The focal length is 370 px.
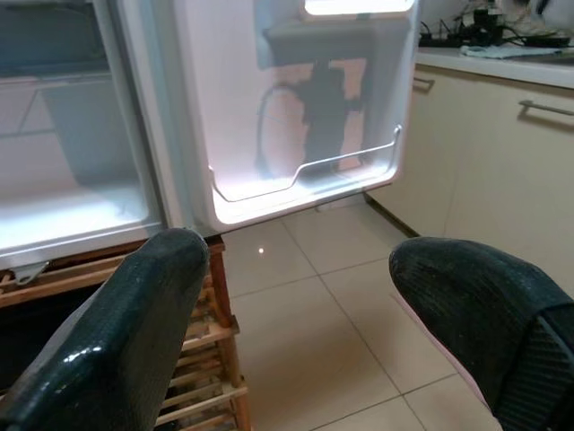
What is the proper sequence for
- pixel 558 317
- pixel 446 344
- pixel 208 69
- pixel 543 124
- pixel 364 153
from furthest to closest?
pixel 543 124 > pixel 364 153 > pixel 208 69 > pixel 446 344 > pixel 558 317

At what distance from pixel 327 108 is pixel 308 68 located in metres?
0.059

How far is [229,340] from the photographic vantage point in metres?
0.666

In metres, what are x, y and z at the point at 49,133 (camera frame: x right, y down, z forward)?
(-0.400, -0.136, 0.600)

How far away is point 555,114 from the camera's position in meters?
0.870

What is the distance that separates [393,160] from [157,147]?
0.329 meters

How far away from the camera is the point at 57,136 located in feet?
1.983

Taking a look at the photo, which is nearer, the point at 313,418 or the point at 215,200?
the point at 215,200

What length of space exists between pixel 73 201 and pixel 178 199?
0.846ft

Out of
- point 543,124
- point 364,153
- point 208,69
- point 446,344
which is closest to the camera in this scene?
point 446,344

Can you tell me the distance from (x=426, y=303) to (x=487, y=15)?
4.705ft

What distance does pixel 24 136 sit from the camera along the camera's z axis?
59.0cm

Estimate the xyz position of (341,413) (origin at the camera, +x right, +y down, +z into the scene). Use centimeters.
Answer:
(12.2, 49.2, 91.2)

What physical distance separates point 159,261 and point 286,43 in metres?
0.423

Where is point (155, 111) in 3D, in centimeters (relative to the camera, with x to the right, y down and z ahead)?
(-15.4, -11.7, 41.2)

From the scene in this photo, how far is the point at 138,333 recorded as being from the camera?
0.061 metres

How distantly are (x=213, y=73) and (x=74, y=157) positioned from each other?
1.157 feet

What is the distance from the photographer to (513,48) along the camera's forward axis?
3.664 ft

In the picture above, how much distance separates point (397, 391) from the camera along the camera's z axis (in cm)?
95.7

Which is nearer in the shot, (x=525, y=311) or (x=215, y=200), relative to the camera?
(x=525, y=311)

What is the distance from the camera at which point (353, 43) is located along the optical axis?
46.8 centimetres

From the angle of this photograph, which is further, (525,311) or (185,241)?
(185,241)

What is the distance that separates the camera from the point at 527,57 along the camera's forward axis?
1007 millimetres
